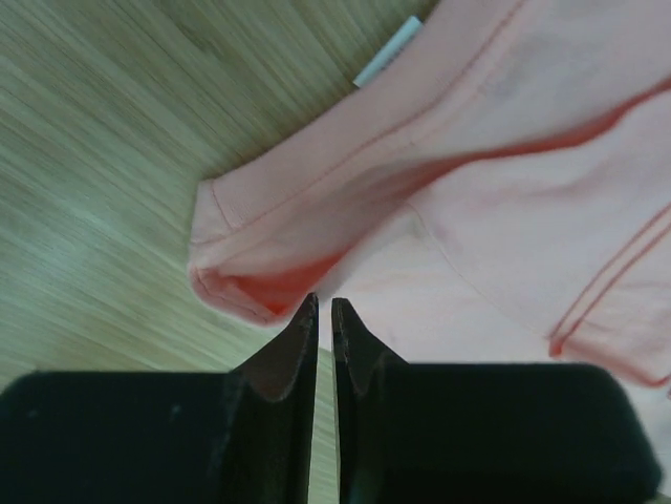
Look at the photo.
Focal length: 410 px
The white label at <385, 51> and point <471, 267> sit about ten centimetres from each other.
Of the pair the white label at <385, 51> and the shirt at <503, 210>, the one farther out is the shirt.
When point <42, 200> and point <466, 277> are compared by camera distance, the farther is point <466, 277>.
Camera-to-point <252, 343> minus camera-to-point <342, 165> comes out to seven centimetres.
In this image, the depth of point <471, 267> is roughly nineteen centimetres.
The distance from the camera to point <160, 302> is nineteen centimetres.
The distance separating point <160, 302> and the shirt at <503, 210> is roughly fifteen centimetres.
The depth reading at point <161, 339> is twenty centimetres.
